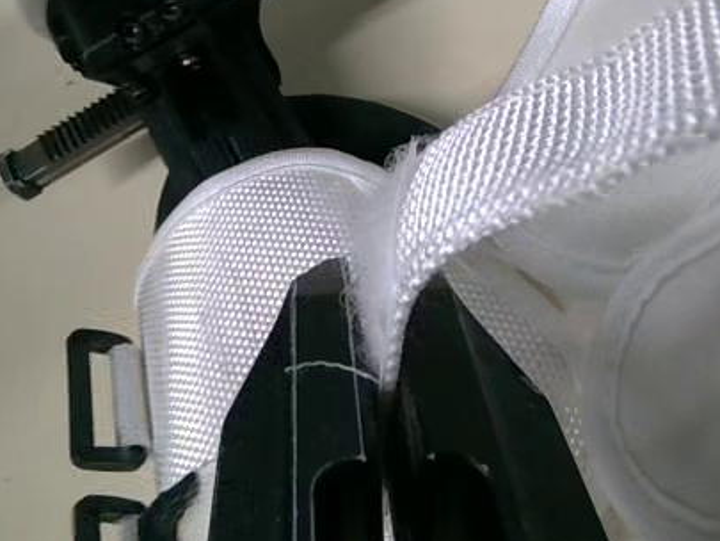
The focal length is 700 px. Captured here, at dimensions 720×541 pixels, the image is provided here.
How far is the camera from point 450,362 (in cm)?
7.0

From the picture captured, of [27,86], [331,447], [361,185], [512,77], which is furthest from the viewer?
[27,86]

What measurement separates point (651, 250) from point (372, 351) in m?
0.09

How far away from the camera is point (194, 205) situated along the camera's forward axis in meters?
0.14

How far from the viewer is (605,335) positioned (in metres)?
0.14

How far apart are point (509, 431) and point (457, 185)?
2.4cm

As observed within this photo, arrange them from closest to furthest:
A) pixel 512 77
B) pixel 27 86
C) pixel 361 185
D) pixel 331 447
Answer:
pixel 331 447 → pixel 361 185 → pixel 512 77 → pixel 27 86

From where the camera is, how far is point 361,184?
131 mm

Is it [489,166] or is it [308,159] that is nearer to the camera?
[489,166]

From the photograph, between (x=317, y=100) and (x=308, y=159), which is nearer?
(x=308, y=159)

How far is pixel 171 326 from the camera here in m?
0.14

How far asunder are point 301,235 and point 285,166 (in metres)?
0.01

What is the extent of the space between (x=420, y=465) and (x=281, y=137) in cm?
10.6

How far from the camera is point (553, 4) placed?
160mm

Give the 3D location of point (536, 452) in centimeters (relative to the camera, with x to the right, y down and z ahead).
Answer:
(1.6, 1.6, 6.5)

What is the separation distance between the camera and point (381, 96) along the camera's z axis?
201mm

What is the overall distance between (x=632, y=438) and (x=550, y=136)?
8.5cm

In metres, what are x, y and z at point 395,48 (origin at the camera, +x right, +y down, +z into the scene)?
(0.011, -0.066, 0.205)

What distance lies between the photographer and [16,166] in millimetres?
183

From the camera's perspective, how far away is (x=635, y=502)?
0.13m

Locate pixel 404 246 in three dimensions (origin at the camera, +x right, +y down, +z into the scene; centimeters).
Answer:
(0.5, -0.3, 7.3)
